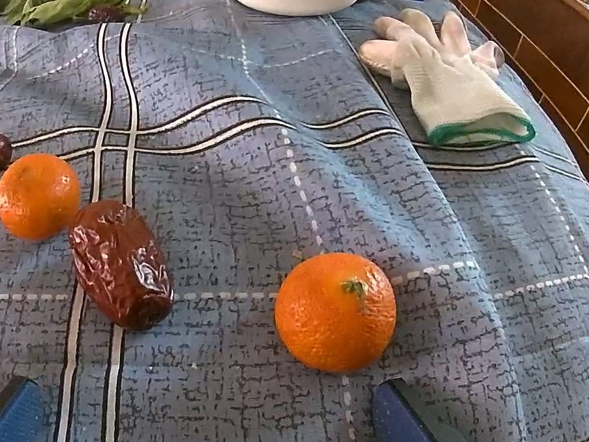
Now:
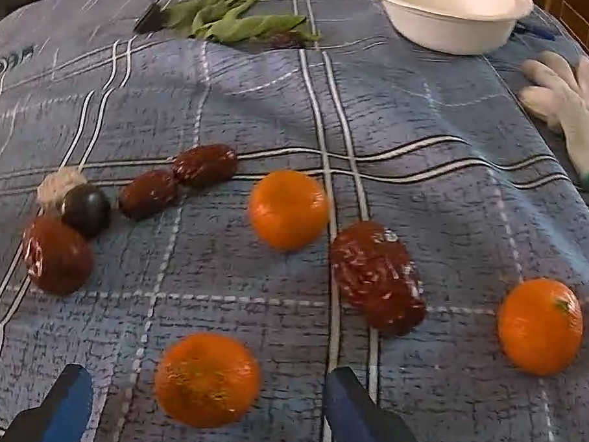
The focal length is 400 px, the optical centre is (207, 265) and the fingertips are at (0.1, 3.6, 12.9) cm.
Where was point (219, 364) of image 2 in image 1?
out of view
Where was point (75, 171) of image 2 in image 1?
out of view
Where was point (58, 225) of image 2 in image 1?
out of view
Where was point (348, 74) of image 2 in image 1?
[141, 43]
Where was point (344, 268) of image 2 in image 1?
[75, 256]
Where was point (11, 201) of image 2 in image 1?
out of view
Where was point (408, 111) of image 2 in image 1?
[198, 74]
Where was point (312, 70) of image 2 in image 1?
[108, 43]
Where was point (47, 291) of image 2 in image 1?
out of view
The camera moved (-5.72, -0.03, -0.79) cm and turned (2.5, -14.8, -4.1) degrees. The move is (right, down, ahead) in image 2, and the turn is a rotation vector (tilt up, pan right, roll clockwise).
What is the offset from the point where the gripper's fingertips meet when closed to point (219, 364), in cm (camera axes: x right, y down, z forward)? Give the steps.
In image 1: out of view, so can't triangulate
Estimated depth ≈ 11.4 cm
Right of the camera = (x - centre x) × depth / focal length = (219 - 207) × 11.4 / 400 = 0.3 cm
Down from the camera = (y - centre y) × depth / focal length = (364 - 265) × 11.4 / 400 = 2.8 cm
Offset = (right, down, depth) - fingertips = (0.3, 2.8, 11.4) - (0.1, 3.6, 12.9) = (0.2, -0.8, -1.5) cm
Would closing now pinch that exact spot? maybe
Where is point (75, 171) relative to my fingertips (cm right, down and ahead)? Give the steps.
In image 1: out of view, so can't triangulate
Estimated depth ≈ 20.0 cm
Right of the camera ≈ -7.0 cm
Down from the camera ≈ -5.0 cm
Offset = (right, down, depth) - fingertips = (-7.0, -5.0, 20.0) - (0.1, 3.6, 12.9) = (-7.1, -8.6, 7.1) cm
Would closing now pinch that exact spot? no
